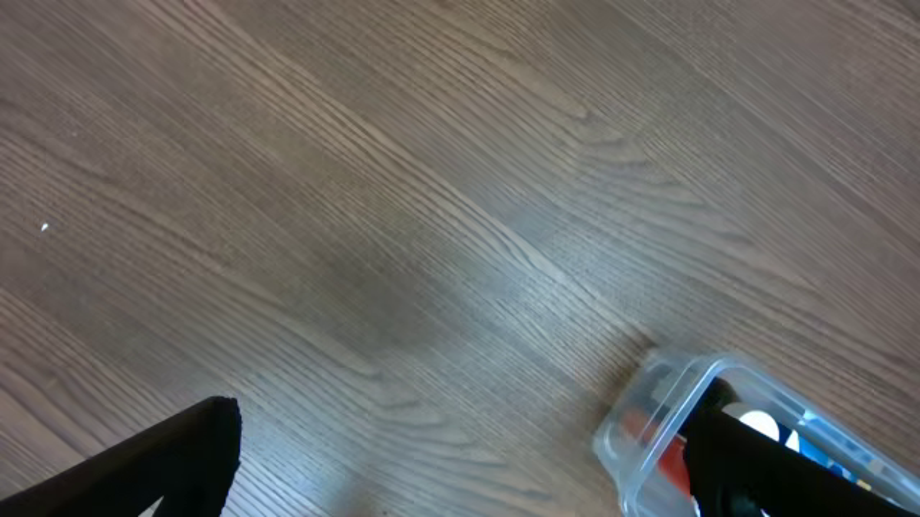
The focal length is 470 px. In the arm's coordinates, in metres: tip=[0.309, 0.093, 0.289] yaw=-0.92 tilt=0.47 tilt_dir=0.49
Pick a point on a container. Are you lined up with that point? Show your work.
Container: pixel (630, 437)
Spot straight below the gripper: (432, 304)
Gap right in the image: about 0.171 m
Gap up in the image: about -0.114 m
Image right, in the arm's axes = (cos(yaw), sin(yaw)) = (cos(-0.92), sin(-0.92)) = (0.606, -0.796)
Image up, in the arm's axes = (-sin(yaw), cos(yaw)) = (0.796, 0.606)
Move = gap right * image right + gap up * image up = 0.171 * (0.606, -0.796) + (-0.114) * (0.796, 0.606) = (0.013, -0.205) m
Target = tip + move = (0.309, 0.093) + (0.013, -0.205) = (0.322, -0.112) m
Length of the move = sqrt(0.013^2 + (-0.205)^2) = 0.205 m
Lined up (within 0.02 m)? 0.205 >= 0.02, so no
